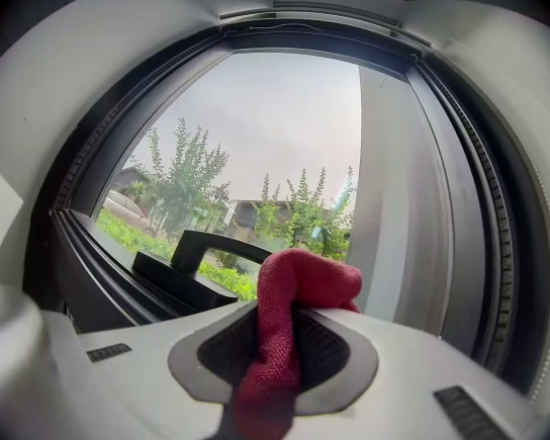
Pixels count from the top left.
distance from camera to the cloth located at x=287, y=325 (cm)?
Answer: 8.4 centimetres
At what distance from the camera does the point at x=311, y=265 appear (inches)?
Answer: 3.9 inches
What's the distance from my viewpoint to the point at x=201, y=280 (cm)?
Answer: 12.0 centimetres
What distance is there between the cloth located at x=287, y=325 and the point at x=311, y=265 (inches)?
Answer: 1.7 inches
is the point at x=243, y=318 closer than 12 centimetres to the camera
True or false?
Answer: true
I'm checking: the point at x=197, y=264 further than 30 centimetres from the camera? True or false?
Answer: false
